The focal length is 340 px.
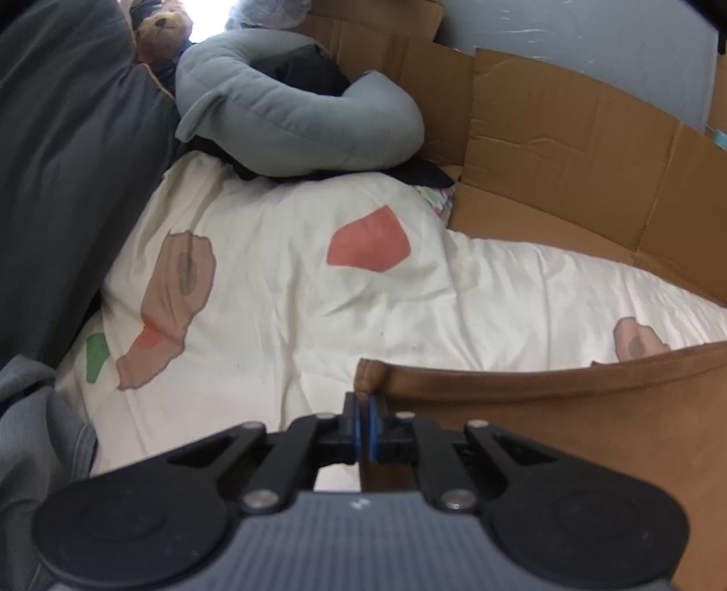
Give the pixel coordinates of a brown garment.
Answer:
(568,409)

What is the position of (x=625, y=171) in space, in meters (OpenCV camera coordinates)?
(0.350, -0.194, 0.301)

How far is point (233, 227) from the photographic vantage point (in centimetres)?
25.4

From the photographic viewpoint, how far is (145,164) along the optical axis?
0.788ft

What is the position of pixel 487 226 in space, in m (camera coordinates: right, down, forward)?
(0.162, -0.117, 0.389)

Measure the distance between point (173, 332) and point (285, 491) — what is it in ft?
0.73

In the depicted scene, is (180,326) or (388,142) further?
(388,142)

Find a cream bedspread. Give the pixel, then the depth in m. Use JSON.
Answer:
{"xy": [296, 296], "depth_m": 0.233}

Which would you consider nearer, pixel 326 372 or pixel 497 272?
pixel 326 372

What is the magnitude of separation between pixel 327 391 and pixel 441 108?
15.98 inches

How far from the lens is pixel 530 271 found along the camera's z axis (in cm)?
28.8

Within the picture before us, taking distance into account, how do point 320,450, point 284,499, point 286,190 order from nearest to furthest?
point 284,499
point 320,450
point 286,190

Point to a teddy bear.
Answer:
(158, 28)

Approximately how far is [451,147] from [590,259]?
257 millimetres

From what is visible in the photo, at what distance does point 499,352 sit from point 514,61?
0.36 metres

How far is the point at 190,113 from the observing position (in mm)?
203

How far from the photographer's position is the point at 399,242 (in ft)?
0.86

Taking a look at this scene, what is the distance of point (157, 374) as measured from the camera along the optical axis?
21.7cm

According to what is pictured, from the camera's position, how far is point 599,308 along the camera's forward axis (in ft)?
0.84

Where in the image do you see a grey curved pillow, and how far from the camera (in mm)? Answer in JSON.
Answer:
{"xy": [290, 113], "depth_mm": 231}

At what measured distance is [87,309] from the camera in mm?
240
